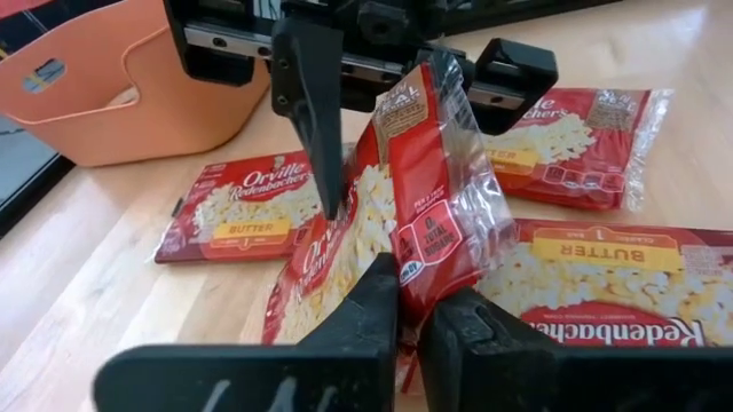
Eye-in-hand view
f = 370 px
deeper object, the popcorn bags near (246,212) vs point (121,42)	point (121,42)
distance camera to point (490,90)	19 cm
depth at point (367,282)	8 cm
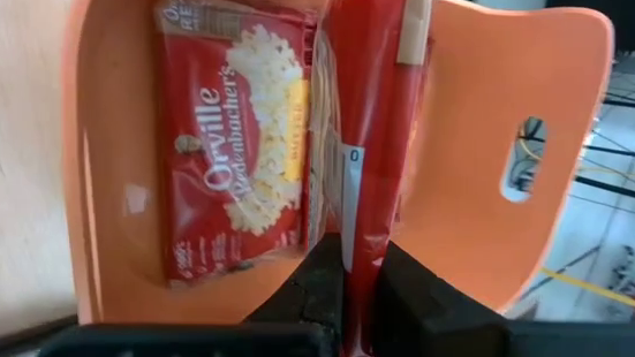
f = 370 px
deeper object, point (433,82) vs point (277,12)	point (433,82)
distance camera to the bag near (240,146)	20 cm
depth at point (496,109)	26 cm
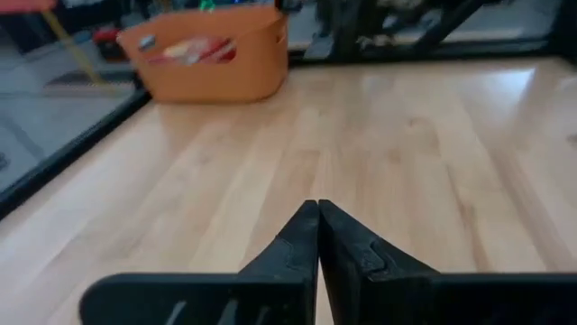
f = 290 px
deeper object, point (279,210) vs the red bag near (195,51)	the red bag near (195,51)
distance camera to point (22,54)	408 cm
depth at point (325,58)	59 cm
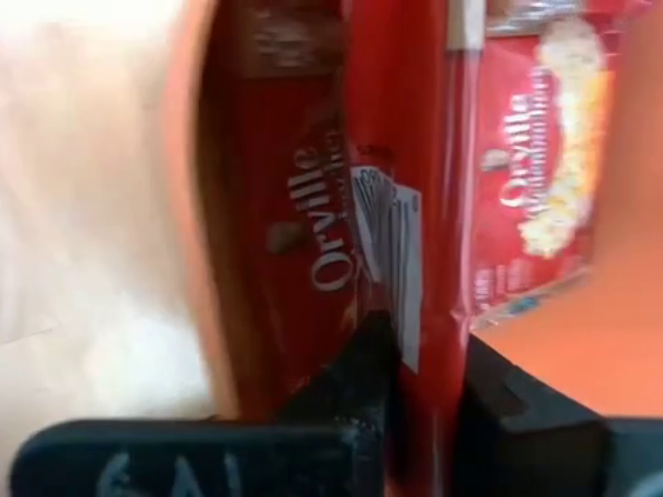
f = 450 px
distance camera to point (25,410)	16 cm
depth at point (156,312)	18 cm
